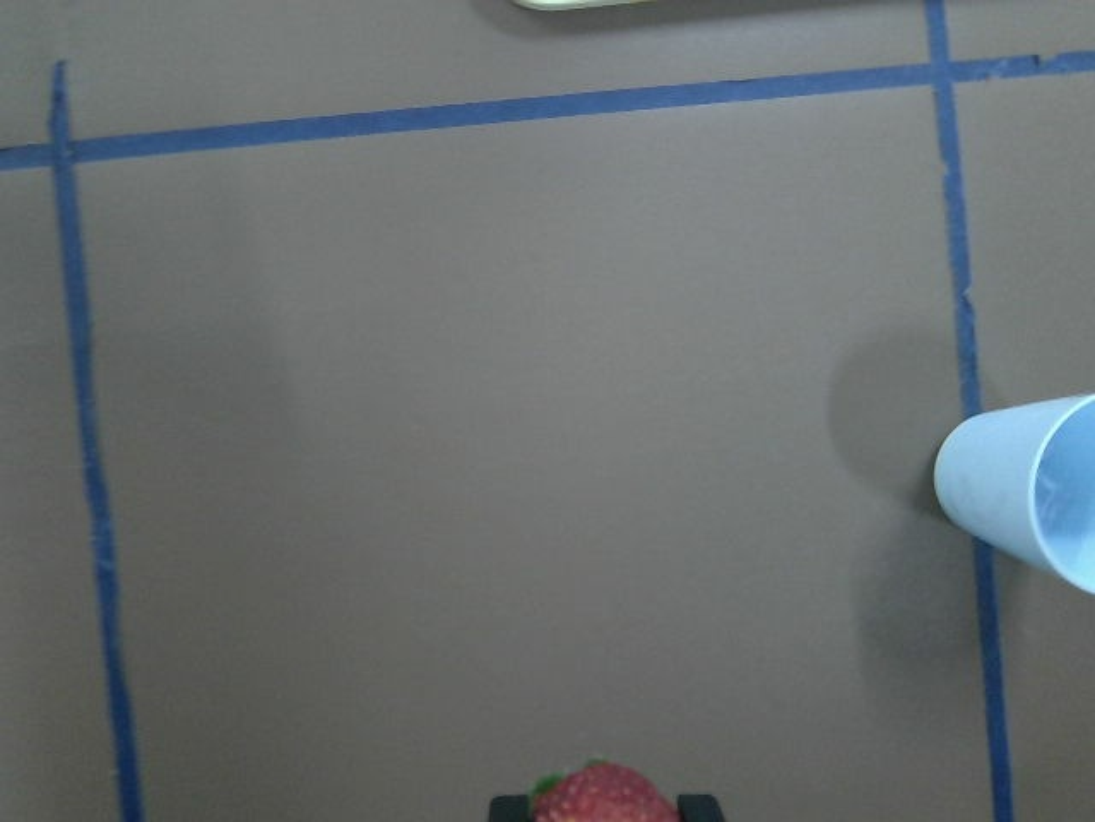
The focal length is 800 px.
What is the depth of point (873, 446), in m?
0.370
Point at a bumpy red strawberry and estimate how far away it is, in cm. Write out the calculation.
Position in the image: (606, 792)
Edges: (534, 792), (656, 792)
Span in the image = 656 - 534 = 122 px
True span ~ 2.4 cm
Distance from the camera = focal length * true span / span in the image = 800 * 2.4 / 122 = 15.7 cm
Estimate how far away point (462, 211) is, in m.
0.356
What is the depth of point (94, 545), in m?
0.349
